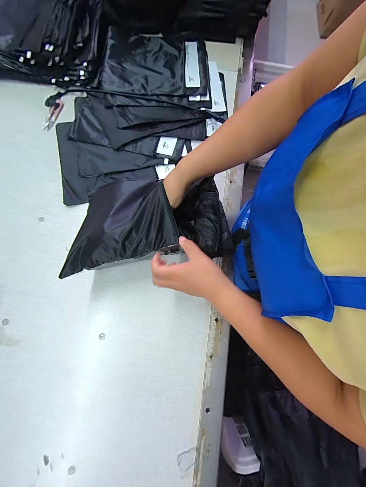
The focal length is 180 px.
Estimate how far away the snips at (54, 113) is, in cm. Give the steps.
Edges: (61, 99), (45, 130)
True span ~ 10.1 cm
Span in pixels = sqrt((61 - 45)**2 + (130 - 99)**2) = 35 px
Distance = focal length * true span / span in pixels = 180 * 10.1 / 35 = 51.9 cm
